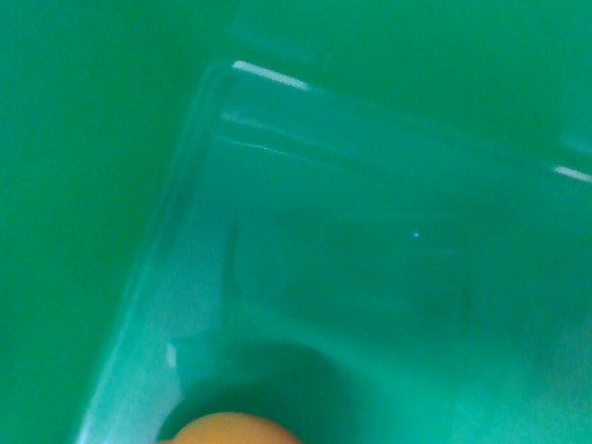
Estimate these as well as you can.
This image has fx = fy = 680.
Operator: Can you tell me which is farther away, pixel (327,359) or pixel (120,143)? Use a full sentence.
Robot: Between pixel (327,359) and pixel (120,143), the more distant from the lens is pixel (327,359).
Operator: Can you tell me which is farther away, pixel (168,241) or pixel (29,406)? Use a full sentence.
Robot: Between pixel (168,241) and pixel (29,406), the more distant from the lens is pixel (168,241).
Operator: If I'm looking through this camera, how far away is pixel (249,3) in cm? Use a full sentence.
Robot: The range from the camera to pixel (249,3) is 17.5 cm.
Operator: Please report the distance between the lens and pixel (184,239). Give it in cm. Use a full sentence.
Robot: The camera's distance to pixel (184,239) comes out to 20.1 cm.
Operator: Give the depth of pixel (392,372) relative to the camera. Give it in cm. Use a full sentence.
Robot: The distance from the camera to pixel (392,372) is 19.7 cm.
